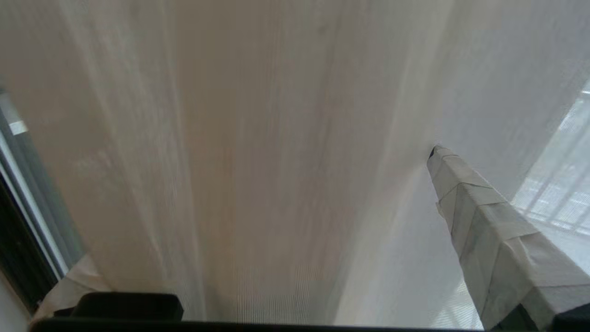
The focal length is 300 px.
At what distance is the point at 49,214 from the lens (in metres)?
0.890

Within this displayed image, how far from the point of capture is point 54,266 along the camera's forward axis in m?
0.916

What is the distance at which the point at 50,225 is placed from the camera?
905 mm
